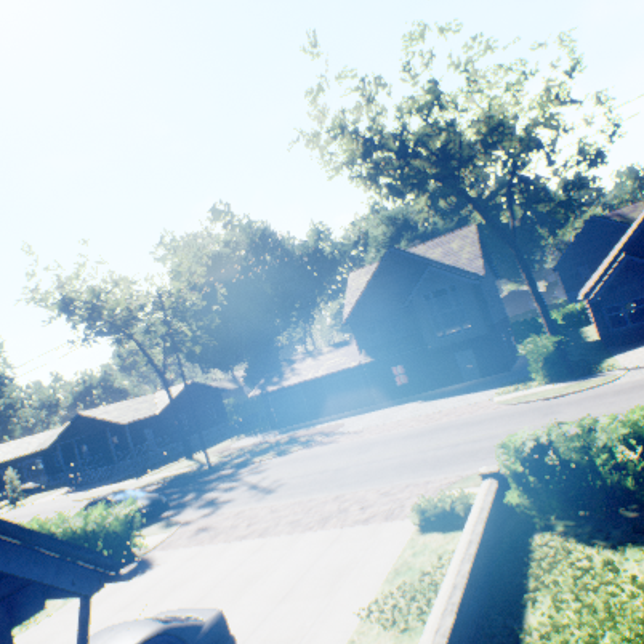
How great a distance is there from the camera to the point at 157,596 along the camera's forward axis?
12961 millimetres

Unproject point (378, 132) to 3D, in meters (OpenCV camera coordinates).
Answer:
(2.71, -9.49, 26.17)

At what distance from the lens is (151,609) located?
12225 mm

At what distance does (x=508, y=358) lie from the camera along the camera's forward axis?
126 feet

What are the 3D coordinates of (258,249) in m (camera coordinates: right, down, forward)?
(-8.95, -9.94, 69.79)

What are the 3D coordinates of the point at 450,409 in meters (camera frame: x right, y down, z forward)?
(6.83, 4.75, 28.48)

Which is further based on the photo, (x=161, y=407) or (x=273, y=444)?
(x=161, y=407)

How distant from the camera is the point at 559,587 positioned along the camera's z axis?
8559mm

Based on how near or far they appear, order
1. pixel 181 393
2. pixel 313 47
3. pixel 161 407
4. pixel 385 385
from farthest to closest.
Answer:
1. pixel 181 393
2. pixel 161 407
3. pixel 385 385
4. pixel 313 47

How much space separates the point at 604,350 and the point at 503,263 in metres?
46.2

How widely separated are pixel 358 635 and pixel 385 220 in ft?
239

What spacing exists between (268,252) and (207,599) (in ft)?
205

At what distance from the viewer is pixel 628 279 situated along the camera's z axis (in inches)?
1298

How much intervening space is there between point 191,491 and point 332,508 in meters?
13.5

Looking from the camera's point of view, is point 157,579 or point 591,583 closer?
point 591,583

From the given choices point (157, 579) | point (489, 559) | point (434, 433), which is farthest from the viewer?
point (434, 433)

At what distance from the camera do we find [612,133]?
27.1 m

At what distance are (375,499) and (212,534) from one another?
5.88 meters

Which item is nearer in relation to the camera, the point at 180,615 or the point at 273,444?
the point at 180,615

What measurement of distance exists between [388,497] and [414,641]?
763 centimetres

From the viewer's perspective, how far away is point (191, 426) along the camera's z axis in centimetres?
5311

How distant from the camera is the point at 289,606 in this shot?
10.4m

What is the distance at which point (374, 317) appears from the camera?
40682 mm
